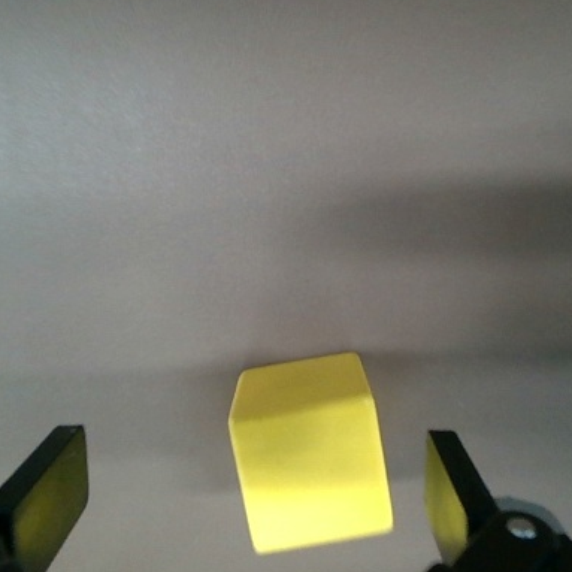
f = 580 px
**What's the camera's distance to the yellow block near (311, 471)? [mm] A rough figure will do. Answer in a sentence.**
The depth is 192 millimeters.

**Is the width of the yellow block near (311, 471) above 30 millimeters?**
yep

